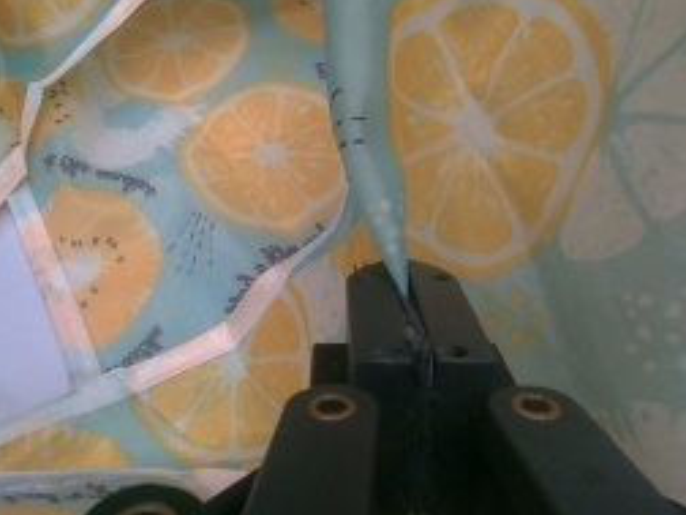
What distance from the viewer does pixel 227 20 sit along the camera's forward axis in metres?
0.183

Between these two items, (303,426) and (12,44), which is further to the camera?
(12,44)

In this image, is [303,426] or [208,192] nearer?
[303,426]

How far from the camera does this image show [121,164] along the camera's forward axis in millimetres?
170

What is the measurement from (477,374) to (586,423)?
1.6 centimetres

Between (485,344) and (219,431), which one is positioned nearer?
(485,344)

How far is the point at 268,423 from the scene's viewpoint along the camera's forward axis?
0.137m

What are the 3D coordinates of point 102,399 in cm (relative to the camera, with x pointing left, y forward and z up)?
(5.7, 14.0, -3.4)

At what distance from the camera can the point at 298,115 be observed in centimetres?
17.6

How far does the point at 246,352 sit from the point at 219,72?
3.53 inches

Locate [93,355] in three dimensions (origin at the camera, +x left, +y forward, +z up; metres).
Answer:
(0.064, 0.152, -0.025)

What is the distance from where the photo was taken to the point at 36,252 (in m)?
0.163

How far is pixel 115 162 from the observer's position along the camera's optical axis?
0.559 ft

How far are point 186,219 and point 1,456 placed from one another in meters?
0.072

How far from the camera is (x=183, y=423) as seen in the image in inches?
5.37

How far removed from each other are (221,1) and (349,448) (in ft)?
0.517

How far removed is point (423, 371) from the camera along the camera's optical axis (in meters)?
0.082

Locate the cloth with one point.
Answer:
(643, 156)
